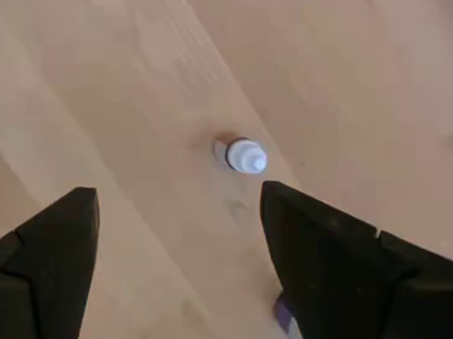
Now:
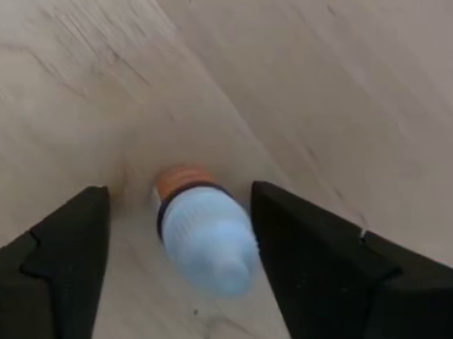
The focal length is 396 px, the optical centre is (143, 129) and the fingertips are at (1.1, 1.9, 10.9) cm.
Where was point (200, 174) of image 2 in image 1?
[239, 136]
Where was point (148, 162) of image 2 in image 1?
[215, 130]
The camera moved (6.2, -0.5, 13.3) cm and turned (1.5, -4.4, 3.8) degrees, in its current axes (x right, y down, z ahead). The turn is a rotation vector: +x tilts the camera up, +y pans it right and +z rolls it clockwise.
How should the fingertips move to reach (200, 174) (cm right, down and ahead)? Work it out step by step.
Match in image 1: (239, 136)
Lens distortion: small
Corrected for the turn = (239, 136) rotated by (-1.5, 4.4, -3.8) degrees = (273, 139)
Shift in x = 273 − 200 = 73 px
Pixels from centre = 273 − 143 = 130 px
Depth = (focal length × move right − pixels from centre × move ahead) / shift = (396 × 6.2 − 130 × 13.3) / 73 = (2455.2 − 1729) / 73 = 726.2 / 73 = 9.9 cm
Right of the camera = (x − centre x) × depth / focal length = (200 − 143) × 9.9 / 396 = 1.4 cm
Down from the camera = (y − centre y) × depth / focal length = (174 − 129) × 9.9 / 396 = 1.1 cm
From the fingertips = (right, down, depth) − fingertips = (1.4, 1.1, 9.9) − (1.1, 1.9, 10.9) = (0.3, -0.8, -1.0) cm
Would the fingertips close on that exact spot? yes
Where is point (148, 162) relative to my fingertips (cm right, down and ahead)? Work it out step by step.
Match in image 1: (215, 130)
Lens distortion: small
Corrected for the turn = (215, 130) rotated by (-1.5, 4.4, -3.8) degrees = (247, 135)
Shift in x = 247 − 148 = 99 px
Pixels from centre = 247 − 143 = 104 px
Depth = (focal length × move right − pixels from centre × move ahead) / shift = (396 × 6.2 − 104 × 13.3) / 99 = (2455.2 − 1383.2) / 99 = 1072 / 99 = 10.8 cm
Right of the camera = (x − centre x) × depth / focal length = (148 − 143) × 10.8 / 396 = 0.1 cm
Down from the camera = (y − centre y) × depth / focal length = (162 − 129) × 10.8 / 396 = 0.9 cm
From the fingertips = (right, down, depth) − fingertips = (0.1, 0.9, 10.8) − (1.1, 1.9, 10.9) = (-1.0, -1.0, -0.1) cm
Would the fingertips close on that exact spot? yes
